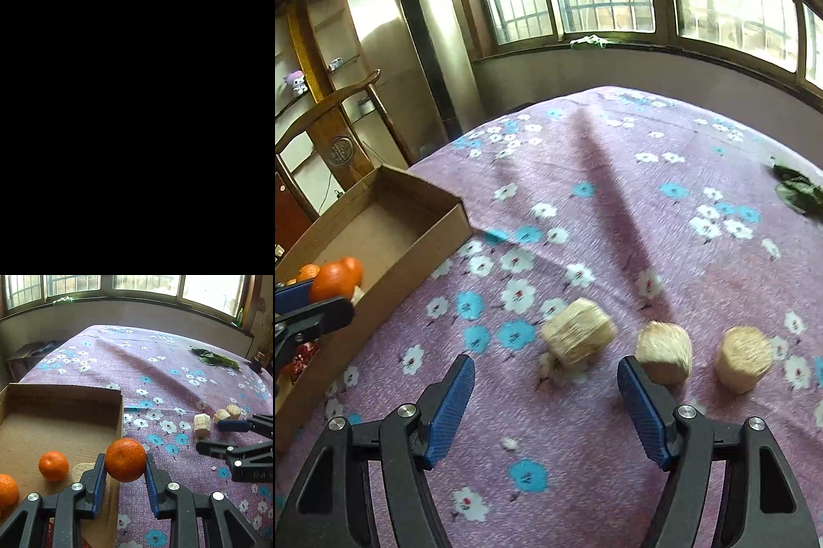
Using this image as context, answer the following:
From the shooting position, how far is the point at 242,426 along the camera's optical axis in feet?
0.60

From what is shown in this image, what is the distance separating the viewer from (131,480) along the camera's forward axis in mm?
105

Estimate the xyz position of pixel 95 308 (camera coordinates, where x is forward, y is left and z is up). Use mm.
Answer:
(985, 316, 862)

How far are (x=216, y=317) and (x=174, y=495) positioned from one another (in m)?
1.39

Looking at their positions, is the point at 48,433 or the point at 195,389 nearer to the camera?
the point at 48,433

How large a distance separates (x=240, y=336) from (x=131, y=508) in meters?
1.53

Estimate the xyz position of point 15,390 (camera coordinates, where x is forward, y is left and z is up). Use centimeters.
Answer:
(18.8, 20.0, 3.8)

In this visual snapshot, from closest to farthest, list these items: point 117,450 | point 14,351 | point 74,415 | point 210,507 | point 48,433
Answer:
1. point 210,507
2. point 117,450
3. point 48,433
4. point 74,415
5. point 14,351

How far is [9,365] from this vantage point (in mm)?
996

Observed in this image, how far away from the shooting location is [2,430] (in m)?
0.16

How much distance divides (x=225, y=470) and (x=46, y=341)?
163.1 cm

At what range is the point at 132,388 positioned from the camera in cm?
27.5

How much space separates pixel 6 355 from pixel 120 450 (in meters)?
2.03

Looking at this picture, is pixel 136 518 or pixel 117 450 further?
pixel 136 518

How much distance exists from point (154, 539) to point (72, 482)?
0.11 metres

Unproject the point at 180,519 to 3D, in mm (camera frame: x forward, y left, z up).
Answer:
(52, -21, -48)

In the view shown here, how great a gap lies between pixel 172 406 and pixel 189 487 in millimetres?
141

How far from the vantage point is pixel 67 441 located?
178mm

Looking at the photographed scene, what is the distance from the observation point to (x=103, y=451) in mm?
178

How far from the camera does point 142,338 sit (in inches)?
19.04

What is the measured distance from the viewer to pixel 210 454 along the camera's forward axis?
154 mm

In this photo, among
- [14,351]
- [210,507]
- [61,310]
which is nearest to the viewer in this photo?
[210,507]

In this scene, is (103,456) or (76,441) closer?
(103,456)
